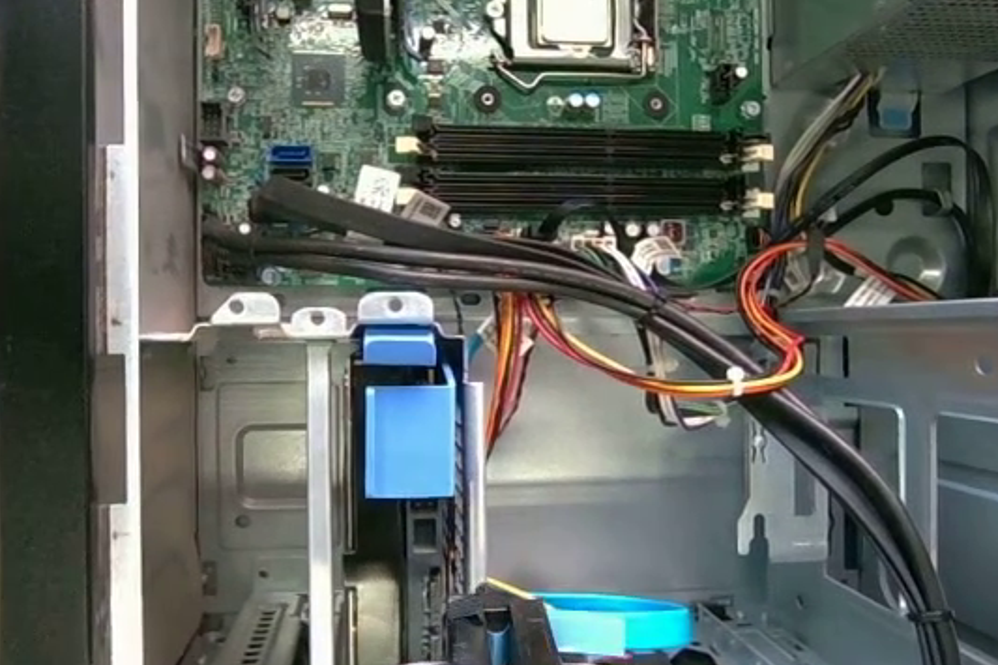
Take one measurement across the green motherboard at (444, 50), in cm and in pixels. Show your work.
Real size ≈ 24.3 cm
Edge pixels: (201, 50), (761, 50)
Size in the image = 761 − 201 = 560 px
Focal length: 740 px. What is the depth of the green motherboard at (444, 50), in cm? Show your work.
Depth = focal length × real size ÷ size in the image = 740 × 24.3 ÷ 560 = 32.1 cm
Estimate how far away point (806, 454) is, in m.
0.238
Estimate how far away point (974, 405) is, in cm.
21.4
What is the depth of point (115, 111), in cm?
15.4
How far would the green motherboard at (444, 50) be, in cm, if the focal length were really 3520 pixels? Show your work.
Depth = focal length × real size ÷ size in the image = 3520 × 24.3 ÷ 560 = 152.7 cm
